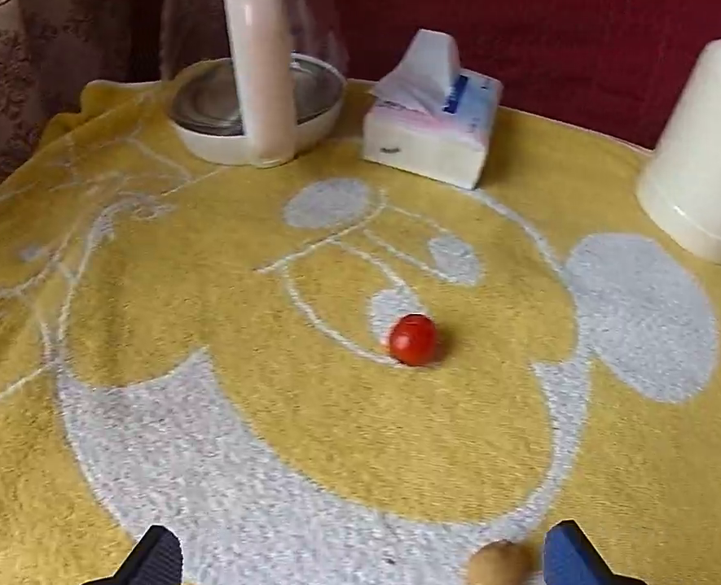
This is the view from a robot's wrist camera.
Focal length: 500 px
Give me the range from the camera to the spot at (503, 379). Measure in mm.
271 mm.
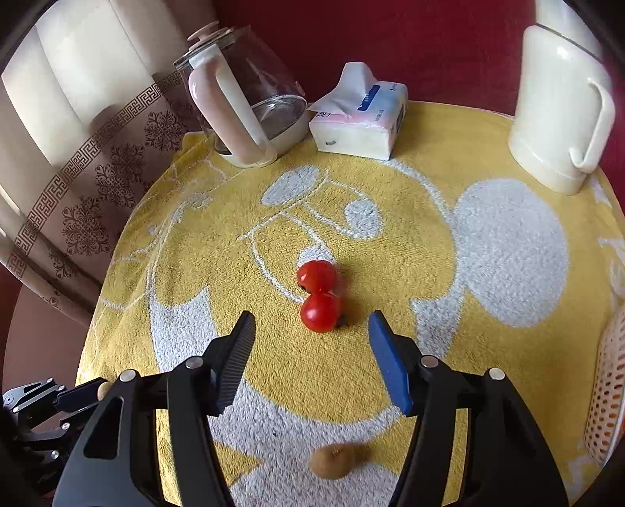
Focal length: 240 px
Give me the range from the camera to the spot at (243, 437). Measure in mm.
141 mm.
